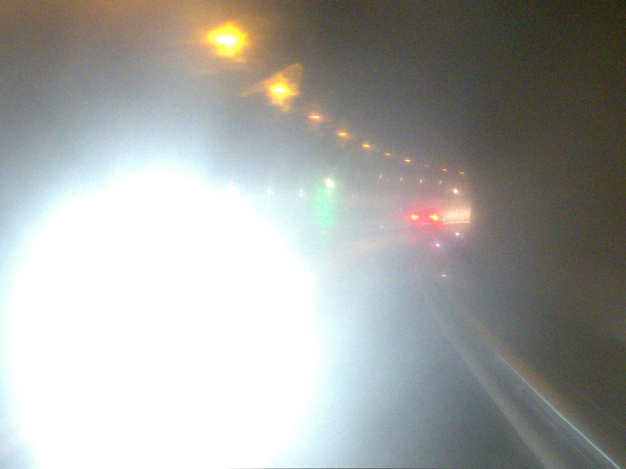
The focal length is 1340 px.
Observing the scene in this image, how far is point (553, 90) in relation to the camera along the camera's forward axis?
793 inches

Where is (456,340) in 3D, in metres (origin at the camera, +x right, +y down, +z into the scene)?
(1.78, 1.31, 16.60)

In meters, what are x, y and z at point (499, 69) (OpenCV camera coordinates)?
(3.72, -3.28, 26.72)

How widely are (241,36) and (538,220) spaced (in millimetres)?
7131

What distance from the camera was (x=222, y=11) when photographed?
2359 centimetres

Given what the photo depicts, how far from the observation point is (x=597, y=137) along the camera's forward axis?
1678cm

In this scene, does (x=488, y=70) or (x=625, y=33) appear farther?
(x=488, y=70)

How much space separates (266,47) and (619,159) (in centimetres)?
1487

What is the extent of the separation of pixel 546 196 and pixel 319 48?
919cm

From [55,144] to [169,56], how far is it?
11.5ft

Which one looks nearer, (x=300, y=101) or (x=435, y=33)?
(x=435, y=33)

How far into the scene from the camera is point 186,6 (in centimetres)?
2329

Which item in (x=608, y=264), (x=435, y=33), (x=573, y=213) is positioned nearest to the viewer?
(x=608, y=264)

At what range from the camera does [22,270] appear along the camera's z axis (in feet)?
91.9

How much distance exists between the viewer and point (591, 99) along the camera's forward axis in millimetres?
16848

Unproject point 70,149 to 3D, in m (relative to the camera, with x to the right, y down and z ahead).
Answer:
(-5.84, -2.04, 32.35)

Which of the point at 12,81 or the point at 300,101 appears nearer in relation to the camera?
the point at 12,81

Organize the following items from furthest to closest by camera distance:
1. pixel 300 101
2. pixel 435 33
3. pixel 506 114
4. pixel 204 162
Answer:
pixel 204 162 → pixel 300 101 → pixel 506 114 → pixel 435 33

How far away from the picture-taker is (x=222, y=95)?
4061 centimetres

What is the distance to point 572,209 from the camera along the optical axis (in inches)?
753

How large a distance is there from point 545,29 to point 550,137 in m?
2.44

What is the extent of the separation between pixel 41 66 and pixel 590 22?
15.4 meters

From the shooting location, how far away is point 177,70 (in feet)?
109
